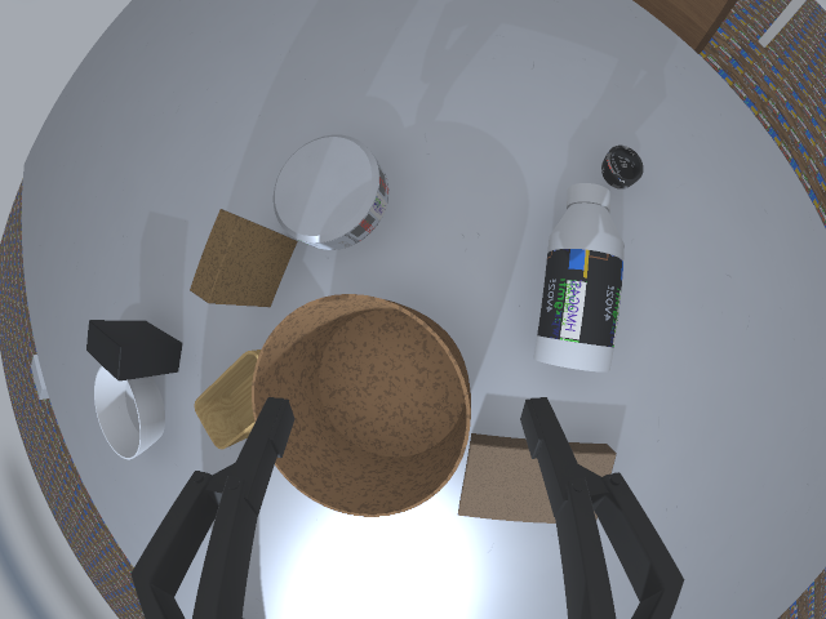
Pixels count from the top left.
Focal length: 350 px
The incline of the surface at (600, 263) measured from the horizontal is 5 degrees.
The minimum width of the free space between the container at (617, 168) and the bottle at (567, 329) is 0.9 inches.
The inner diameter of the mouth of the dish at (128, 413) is 4.1 inches.
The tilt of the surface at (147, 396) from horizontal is 76 degrees.
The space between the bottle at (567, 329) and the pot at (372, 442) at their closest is 1.7 inches.
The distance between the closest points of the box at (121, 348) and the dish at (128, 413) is 0.5 inches.
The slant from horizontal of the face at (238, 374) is 89 degrees.
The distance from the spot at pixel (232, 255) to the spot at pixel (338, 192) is 3.3 inches.
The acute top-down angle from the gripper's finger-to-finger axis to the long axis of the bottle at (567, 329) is 81 degrees.
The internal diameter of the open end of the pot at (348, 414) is 4.6 inches.
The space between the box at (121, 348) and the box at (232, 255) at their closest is 4.0 inches.
